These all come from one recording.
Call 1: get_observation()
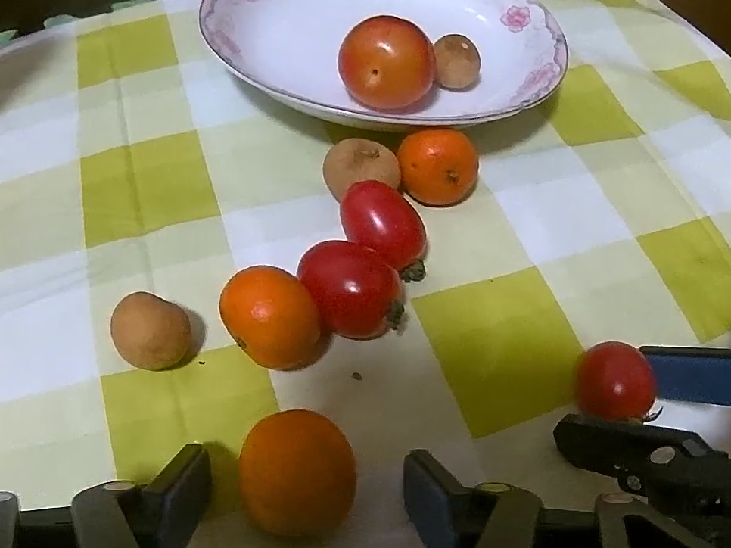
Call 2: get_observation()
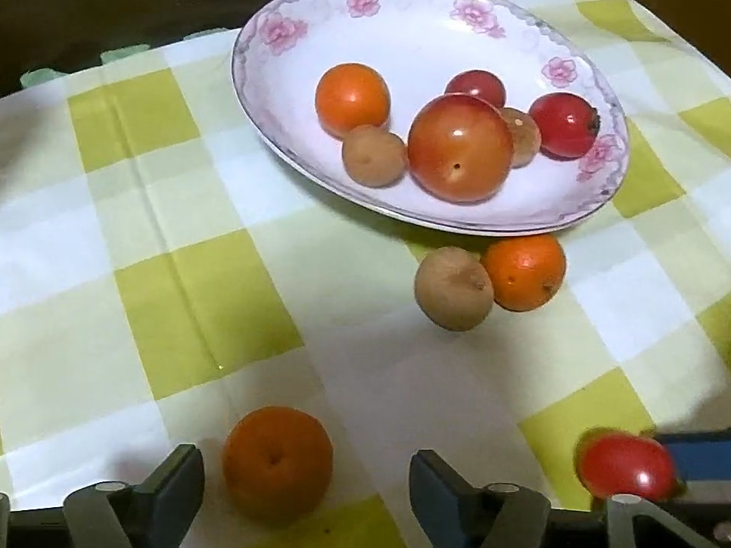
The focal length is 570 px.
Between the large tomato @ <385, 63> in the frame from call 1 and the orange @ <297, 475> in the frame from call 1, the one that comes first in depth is the orange.
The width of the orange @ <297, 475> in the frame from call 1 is 3 cm.
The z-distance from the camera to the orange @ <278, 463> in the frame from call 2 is 16 cm.
